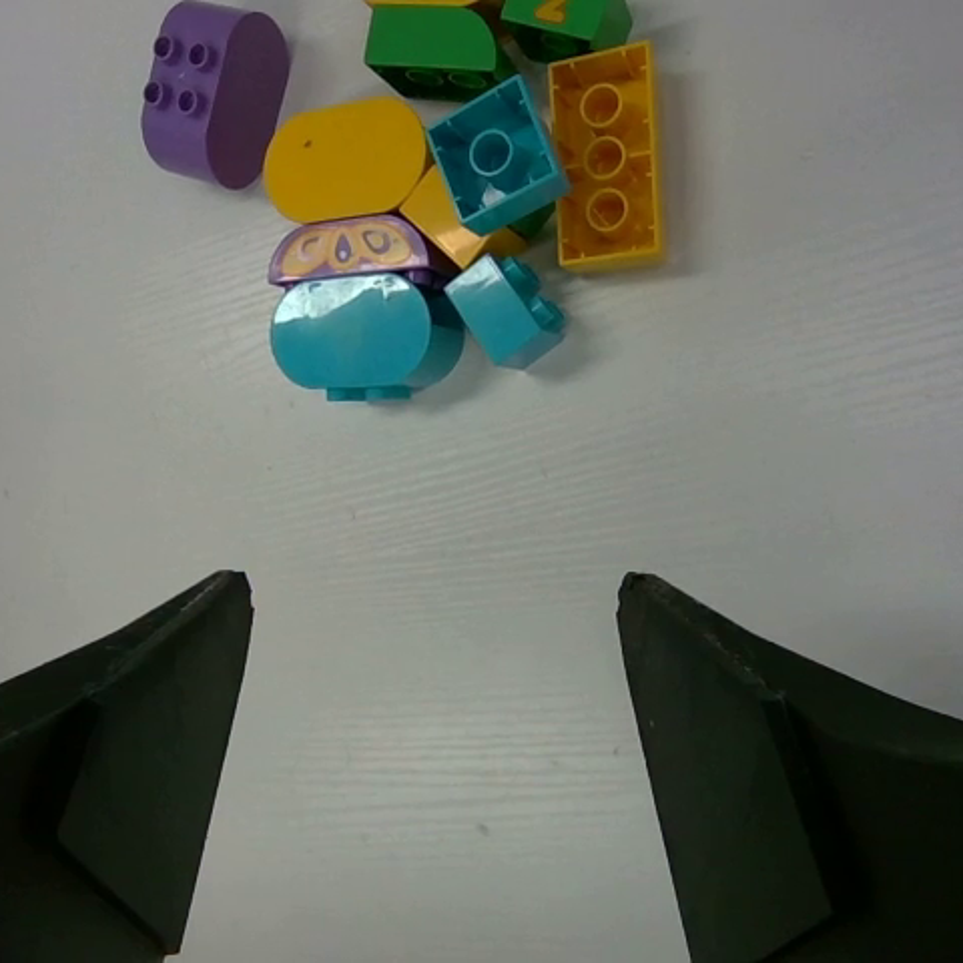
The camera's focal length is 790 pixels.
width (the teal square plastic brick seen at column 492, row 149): 3 cm
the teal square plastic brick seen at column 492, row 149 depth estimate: 23 cm
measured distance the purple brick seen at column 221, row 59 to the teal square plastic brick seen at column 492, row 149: 11 cm
